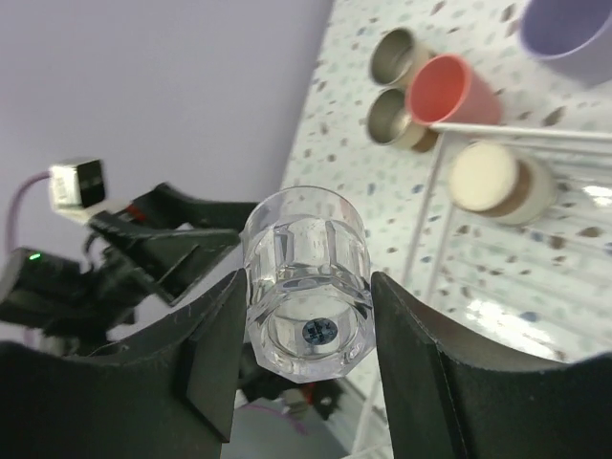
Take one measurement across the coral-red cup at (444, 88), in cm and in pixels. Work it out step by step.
Real span ≈ 8.7 cm
Endpoints: (409, 89), (489, 88)
Span in pixels = √((489 - 409)² + (89 - 88)²) = 80 px
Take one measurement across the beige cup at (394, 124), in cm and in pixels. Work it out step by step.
Real span ≈ 9.0 cm
Endpoints: (375, 101), (417, 151)
Span in pixels = √((417 - 375)² + (151 - 101)²) = 65 px
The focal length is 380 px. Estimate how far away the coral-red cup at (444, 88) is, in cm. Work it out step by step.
Distance from the camera = focal length × real span / span in pixels = 380 × 8.7 / 80 = 41.3 cm
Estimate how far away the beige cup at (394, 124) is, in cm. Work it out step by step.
Distance from the camera = focal length × real span / span in pixels = 380 × 9.0 / 65 = 52.6 cm
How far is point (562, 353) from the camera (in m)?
0.39
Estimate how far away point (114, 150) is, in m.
0.64
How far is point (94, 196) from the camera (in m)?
0.35
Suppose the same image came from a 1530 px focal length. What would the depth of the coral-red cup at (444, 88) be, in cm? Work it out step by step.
Distance from the camera = focal length × real span / span in pixels = 1530 × 8.7 / 80 = 166.4 cm
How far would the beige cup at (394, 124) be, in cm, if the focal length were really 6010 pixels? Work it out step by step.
Distance from the camera = focal length × real span / span in pixels = 6010 × 9.0 / 65 = 832.2 cm
